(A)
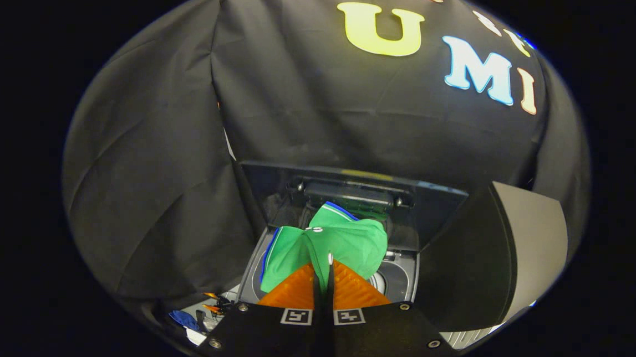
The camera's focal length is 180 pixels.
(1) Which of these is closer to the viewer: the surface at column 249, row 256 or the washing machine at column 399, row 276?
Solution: The washing machine at column 399, row 276.
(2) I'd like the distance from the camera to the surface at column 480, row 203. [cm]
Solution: 77.0 cm.
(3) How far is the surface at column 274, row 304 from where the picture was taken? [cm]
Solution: 7.4 cm.
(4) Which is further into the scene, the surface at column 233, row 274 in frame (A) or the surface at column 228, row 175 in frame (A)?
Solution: The surface at column 233, row 274 in frame (A).
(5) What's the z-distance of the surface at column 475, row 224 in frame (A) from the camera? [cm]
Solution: 76.6 cm.
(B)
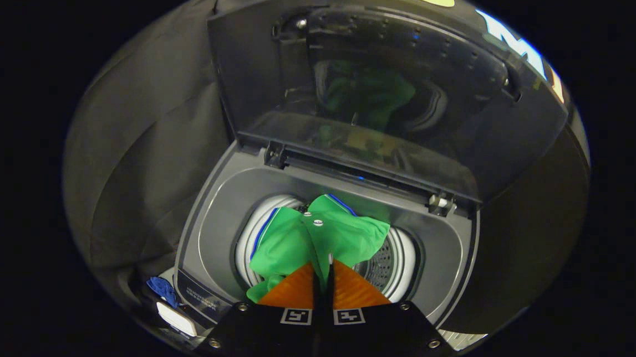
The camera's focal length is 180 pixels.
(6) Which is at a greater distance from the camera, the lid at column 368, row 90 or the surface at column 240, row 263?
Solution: The surface at column 240, row 263.
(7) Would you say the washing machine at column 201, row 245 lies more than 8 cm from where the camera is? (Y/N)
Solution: Y.
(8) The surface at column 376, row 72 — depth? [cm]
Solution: 11.3 cm.
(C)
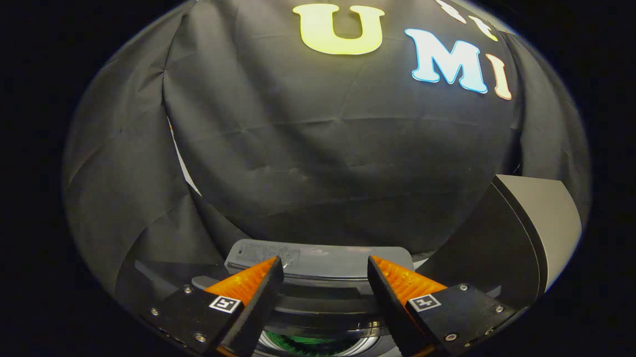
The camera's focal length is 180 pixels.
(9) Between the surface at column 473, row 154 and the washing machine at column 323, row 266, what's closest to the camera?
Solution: The washing machine at column 323, row 266.
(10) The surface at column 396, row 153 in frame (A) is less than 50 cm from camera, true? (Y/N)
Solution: N.
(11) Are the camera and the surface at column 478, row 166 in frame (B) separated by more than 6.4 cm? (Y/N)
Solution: Y.
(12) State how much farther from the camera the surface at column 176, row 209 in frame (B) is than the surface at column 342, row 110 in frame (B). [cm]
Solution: 38.6 cm.
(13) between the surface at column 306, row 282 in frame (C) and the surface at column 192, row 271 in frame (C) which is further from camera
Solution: The surface at column 192, row 271 in frame (C).
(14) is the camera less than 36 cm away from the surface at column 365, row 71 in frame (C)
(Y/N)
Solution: N.
